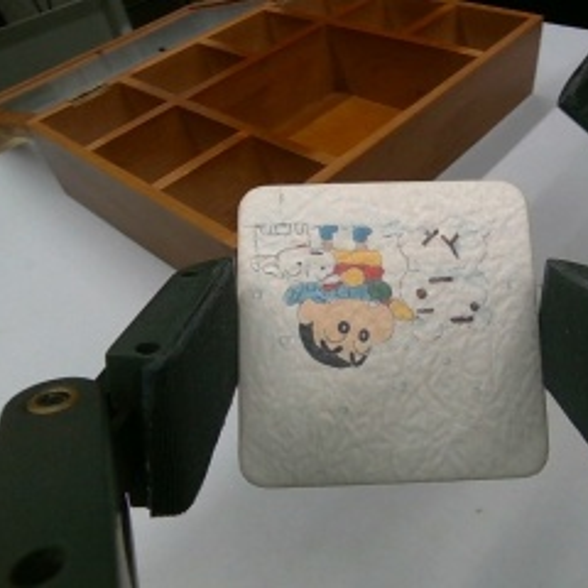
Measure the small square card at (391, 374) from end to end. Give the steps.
Physical size ≈ 5.3 cm
Edge pixels: (388, 185), (394, 482)
Size in the image = √((394 - 388)² + (482 - 185)²) = 297 px
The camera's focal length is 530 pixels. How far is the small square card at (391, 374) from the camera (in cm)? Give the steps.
Depth = focal length × physical size / size in the image = 530 × 5.3 / 297 = 9.5 cm
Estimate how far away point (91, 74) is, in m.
0.474
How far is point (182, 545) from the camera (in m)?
0.183
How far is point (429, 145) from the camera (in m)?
0.291
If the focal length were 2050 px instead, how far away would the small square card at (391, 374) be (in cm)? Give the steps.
Depth = focal length × physical size / size in the image = 2050 × 5.3 / 297 = 36.6 cm
